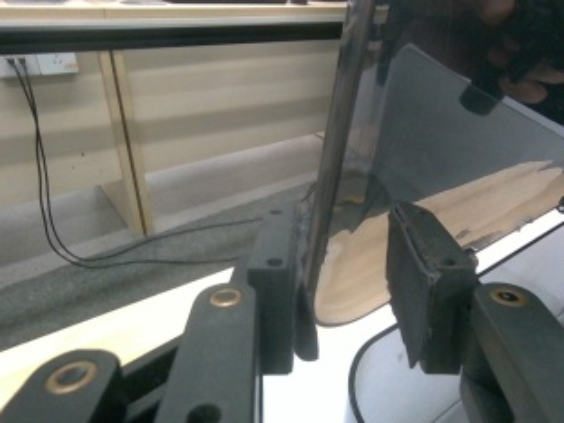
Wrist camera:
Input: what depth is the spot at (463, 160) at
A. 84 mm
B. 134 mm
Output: B. 134 mm
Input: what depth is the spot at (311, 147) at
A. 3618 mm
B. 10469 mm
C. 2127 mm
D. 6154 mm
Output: C. 2127 mm
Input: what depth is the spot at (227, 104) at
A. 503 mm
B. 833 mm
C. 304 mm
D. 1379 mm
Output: D. 1379 mm
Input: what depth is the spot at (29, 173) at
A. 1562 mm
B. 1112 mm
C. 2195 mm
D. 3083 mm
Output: B. 1112 mm
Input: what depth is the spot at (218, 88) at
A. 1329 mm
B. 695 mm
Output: A. 1329 mm
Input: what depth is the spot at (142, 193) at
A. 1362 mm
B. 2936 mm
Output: A. 1362 mm
